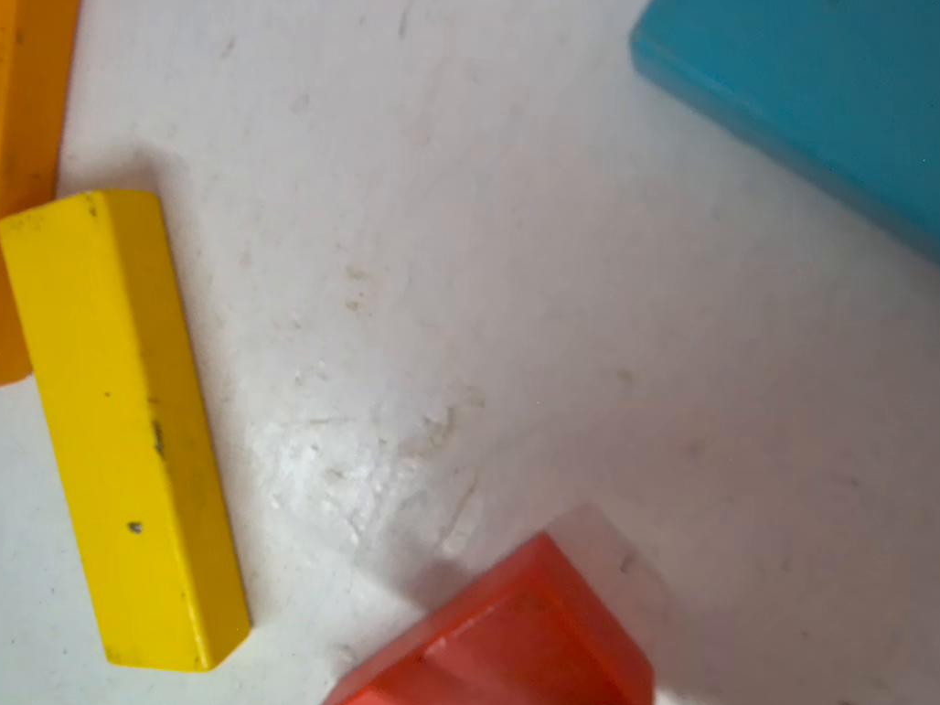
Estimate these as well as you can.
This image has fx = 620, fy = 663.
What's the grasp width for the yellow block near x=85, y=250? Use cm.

The yellow block near x=85, y=250: about 3.1 cm.

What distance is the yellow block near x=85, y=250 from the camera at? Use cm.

Looks like 11.4 cm.

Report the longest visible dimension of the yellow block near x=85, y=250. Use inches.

Estimated 3.5 in.

